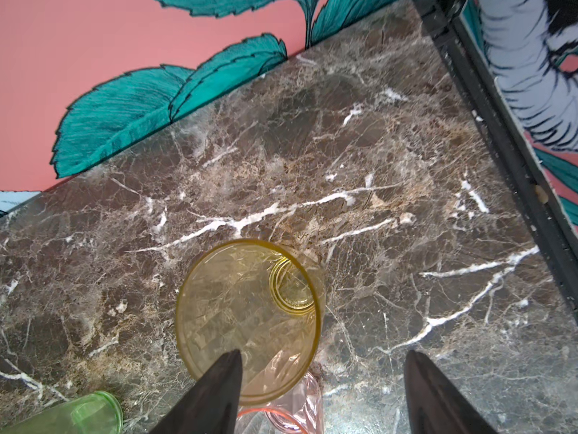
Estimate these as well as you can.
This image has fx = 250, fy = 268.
* **the short green tumbler height off gripper centerline, wrist view:** down by 0.193m
* **the short green tumbler forward distance from tips along the gripper's pointing direction:** 0.086m
* **the short green tumbler L/R of the gripper:** left
